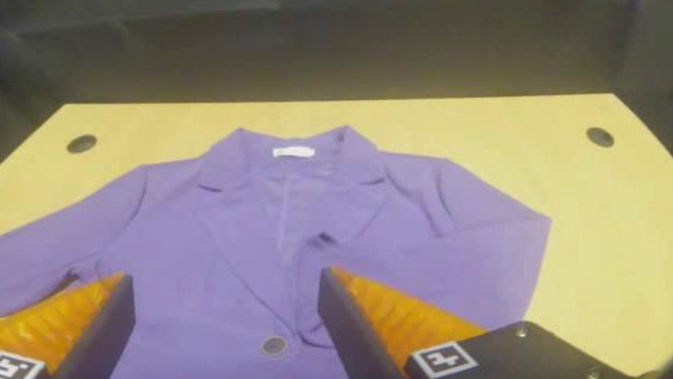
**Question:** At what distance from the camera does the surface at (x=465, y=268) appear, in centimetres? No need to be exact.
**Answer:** Approx. 36 centimetres.

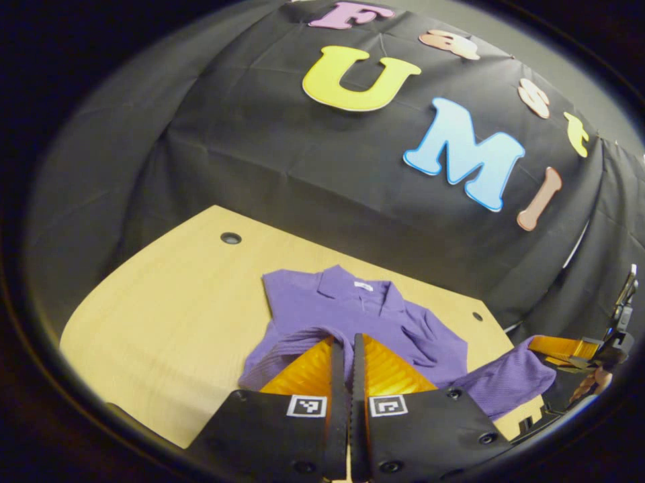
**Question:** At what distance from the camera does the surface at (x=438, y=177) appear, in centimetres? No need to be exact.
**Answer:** Approx. 56 centimetres.

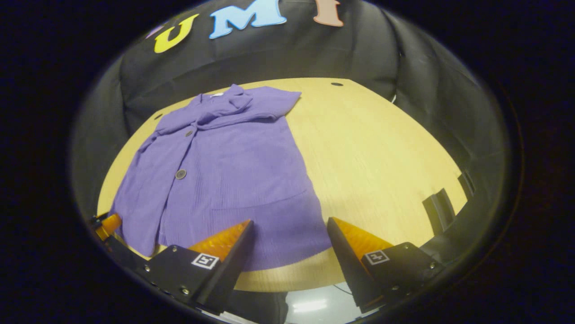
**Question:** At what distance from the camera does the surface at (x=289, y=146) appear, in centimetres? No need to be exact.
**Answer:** Approx. 23 centimetres.

